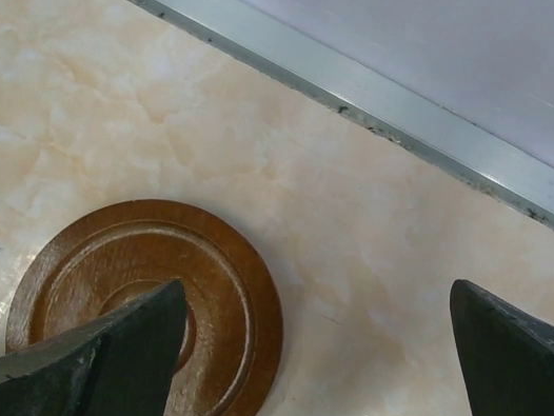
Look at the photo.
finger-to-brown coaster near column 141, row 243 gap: 85 millimetres
